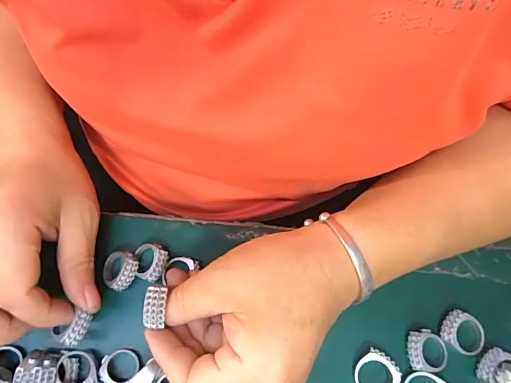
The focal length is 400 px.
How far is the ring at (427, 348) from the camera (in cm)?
23.7
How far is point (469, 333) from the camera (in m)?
0.23
